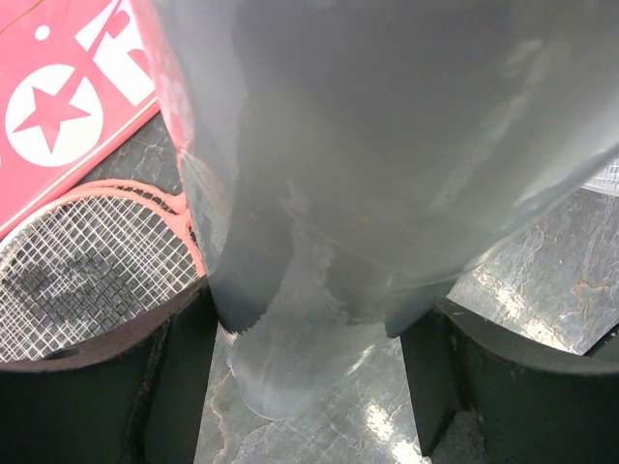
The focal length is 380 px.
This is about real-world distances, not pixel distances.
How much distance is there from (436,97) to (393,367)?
0.293 metres

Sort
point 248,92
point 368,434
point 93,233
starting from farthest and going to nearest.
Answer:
point 93,233, point 368,434, point 248,92

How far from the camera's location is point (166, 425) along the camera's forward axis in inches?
3.52

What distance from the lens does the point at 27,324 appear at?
0.325 metres

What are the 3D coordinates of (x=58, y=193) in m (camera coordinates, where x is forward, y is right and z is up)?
(0.331, -0.226, 0.035)

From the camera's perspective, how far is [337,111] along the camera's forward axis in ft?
0.160

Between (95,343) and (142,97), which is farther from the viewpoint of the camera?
(142,97)

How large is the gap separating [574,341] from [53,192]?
0.453 meters

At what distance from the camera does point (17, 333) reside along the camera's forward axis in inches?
12.80

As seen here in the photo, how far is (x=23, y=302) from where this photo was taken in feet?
1.071

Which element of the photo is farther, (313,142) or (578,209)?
(578,209)

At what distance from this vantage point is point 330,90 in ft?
0.155

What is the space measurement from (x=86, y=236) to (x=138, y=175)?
69 millimetres

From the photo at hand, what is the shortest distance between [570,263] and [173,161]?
34.8cm

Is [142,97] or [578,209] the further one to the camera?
[142,97]

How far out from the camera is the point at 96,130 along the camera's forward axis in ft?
1.093

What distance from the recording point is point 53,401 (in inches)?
2.07

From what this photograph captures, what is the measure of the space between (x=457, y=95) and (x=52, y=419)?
0.229 ft

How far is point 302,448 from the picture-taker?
30.8cm

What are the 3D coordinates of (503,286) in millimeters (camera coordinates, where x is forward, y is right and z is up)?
(306, 153, -43)

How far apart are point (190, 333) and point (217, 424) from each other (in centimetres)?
25.2

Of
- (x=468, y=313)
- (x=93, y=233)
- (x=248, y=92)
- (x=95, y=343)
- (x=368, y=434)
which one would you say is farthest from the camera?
(x=93, y=233)

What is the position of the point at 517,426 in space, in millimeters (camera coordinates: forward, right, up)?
(65, 35, -33)
